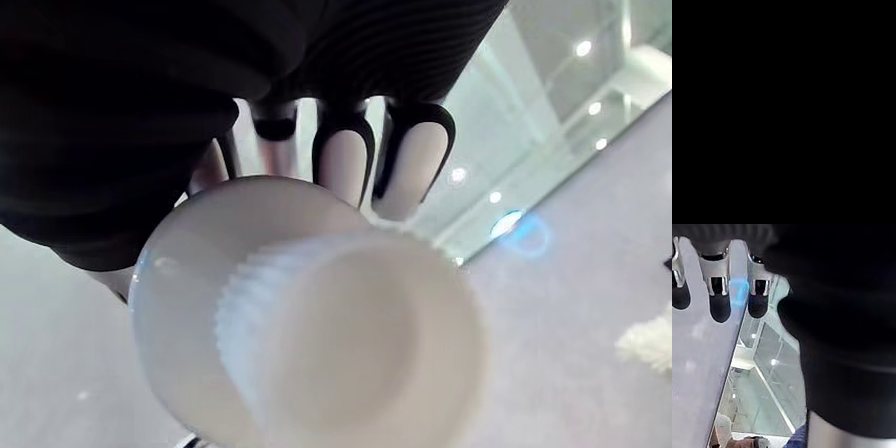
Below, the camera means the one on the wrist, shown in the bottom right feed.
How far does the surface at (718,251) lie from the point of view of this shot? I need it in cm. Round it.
13
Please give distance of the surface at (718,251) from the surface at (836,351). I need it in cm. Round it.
9
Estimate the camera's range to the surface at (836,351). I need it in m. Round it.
0.07
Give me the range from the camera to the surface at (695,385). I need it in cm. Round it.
56
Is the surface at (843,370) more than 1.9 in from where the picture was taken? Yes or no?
yes
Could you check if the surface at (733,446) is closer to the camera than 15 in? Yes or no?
no
